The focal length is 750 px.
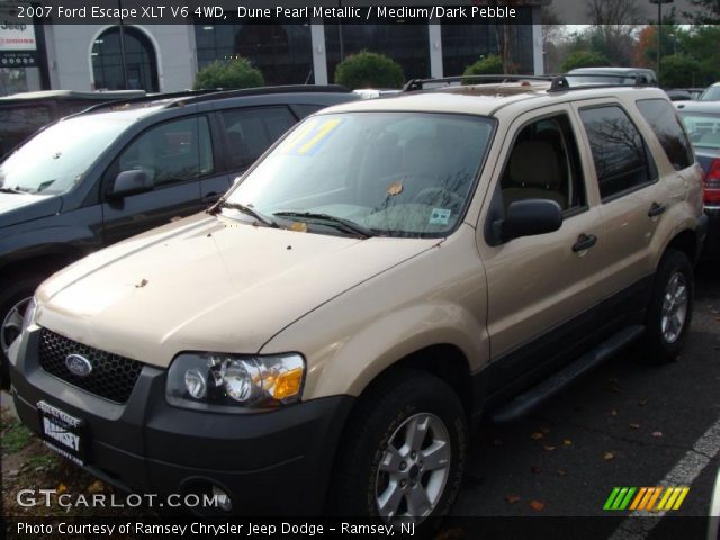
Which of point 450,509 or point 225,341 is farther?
point 450,509

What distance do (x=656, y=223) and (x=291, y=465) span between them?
3.15 m

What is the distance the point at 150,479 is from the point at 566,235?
237 centimetres

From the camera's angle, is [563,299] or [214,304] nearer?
[214,304]

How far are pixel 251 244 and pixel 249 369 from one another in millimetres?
977

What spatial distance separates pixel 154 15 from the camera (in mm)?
45156

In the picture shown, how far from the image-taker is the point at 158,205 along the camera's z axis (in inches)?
222

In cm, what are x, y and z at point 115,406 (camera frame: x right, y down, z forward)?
(-92, 51, 282)

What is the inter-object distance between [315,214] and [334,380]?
4.06 feet

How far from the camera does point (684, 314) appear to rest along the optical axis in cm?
529

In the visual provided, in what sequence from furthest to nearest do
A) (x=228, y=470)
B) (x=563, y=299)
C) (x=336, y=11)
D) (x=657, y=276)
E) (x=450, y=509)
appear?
(x=336, y=11), (x=657, y=276), (x=563, y=299), (x=450, y=509), (x=228, y=470)

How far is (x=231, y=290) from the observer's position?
9.72 ft

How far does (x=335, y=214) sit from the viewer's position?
3660 millimetres

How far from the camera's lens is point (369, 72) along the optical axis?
1240 inches

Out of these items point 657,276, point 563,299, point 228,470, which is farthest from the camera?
point 657,276

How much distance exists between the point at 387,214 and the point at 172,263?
1.02 metres

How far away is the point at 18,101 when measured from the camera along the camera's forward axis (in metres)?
8.62

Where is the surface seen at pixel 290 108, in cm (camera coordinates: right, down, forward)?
(-62, -145, 671)

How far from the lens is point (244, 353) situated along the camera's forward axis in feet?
8.65

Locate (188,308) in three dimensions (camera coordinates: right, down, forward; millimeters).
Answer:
(-656, 149, 2867)

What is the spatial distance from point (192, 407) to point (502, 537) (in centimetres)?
152

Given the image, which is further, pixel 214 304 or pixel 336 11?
pixel 336 11

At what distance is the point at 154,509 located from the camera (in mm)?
2959
